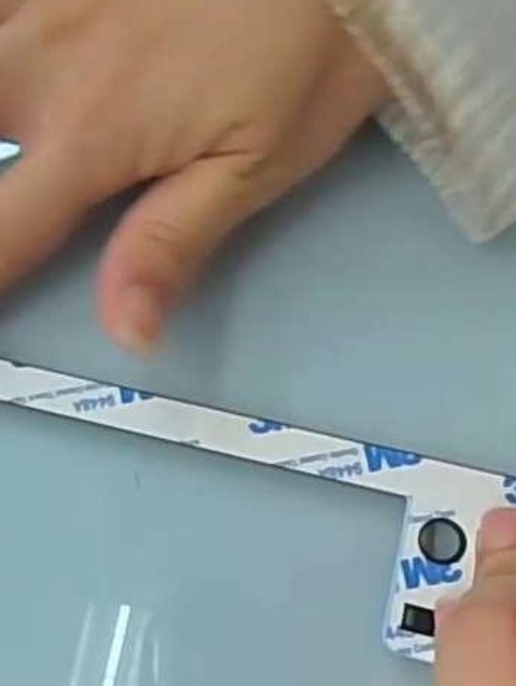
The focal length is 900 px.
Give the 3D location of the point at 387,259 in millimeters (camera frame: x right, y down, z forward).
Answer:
(33, -21, 239)

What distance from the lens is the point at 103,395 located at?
21.2cm

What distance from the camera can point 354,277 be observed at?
23.7cm

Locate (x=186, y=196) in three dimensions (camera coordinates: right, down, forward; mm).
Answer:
(-16, -33, 208)

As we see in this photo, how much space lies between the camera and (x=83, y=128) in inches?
8.20

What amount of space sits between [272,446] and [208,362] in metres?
0.029

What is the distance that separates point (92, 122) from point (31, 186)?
0.020m

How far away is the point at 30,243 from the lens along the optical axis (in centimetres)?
21.1

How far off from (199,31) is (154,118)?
0.066ft

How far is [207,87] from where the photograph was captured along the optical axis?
20.1 cm

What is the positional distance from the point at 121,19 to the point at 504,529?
14.0cm

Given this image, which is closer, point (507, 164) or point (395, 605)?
point (395, 605)

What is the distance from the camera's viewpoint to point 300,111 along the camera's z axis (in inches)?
8.09

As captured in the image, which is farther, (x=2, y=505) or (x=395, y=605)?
(x=2, y=505)

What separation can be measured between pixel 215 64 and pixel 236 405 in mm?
77

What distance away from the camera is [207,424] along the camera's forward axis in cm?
20.9

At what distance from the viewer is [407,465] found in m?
0.207

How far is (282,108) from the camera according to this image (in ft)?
0.667

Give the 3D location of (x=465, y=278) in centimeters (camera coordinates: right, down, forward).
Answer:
(5.2, -1.6, 23.8)

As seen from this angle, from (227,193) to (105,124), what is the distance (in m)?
0.031
